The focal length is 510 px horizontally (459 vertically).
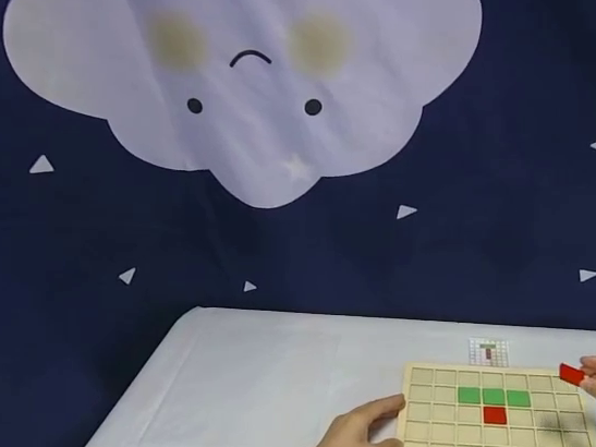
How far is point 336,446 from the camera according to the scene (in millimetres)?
470

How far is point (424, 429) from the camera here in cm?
53.2

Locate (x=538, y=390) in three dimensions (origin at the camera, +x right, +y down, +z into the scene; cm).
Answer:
(28.6, 22.0, 55.5)

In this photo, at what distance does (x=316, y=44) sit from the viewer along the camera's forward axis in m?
0.526

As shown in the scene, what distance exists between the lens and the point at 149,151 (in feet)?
2.118

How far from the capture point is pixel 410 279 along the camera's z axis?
0.676 meters

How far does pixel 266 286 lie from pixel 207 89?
1.004 feet

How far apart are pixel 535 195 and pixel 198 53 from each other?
39.5cm

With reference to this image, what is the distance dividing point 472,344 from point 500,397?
0.105 metres

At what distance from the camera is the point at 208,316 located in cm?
78.0

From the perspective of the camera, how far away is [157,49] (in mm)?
573

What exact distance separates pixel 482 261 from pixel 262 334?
32.5cm

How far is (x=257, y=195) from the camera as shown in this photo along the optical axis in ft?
2.145

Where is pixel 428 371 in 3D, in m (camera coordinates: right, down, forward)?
(0.162, 0.205, 0.607)

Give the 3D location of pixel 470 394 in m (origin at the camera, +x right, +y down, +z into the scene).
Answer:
(0.204, 0.226, 0.566)

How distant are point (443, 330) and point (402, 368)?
0.105 meters

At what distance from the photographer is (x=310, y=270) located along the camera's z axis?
71.2cm
